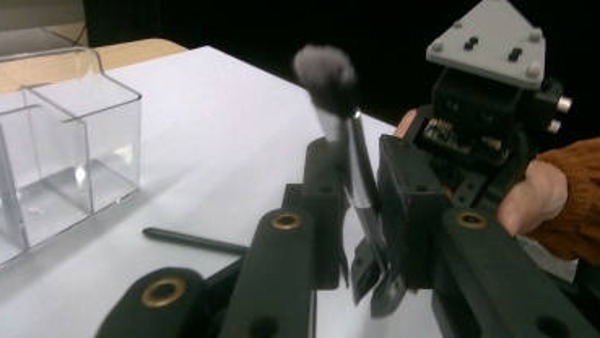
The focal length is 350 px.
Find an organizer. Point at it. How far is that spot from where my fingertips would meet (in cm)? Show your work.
Where the fingertips would meet: pixel (355, 166), depth ≈ 11.4 cm
Organizer: pixel (60, 127), depth ≈ 19.9 cm
Ahead = object depth − fingertip depth = 19.9 − 11.4 = 8.5 cm
Right of the fingertips ≈ -16.0 cm
Down from the fingertips ≈ -1.6 cm
Total distance = √(ahead² + right² + down²) = √(8.5² + (-16.0)² + (-1.6)²) = 18.2 cm
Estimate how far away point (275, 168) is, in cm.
36.1
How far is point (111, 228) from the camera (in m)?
0.249
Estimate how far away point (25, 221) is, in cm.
20.6
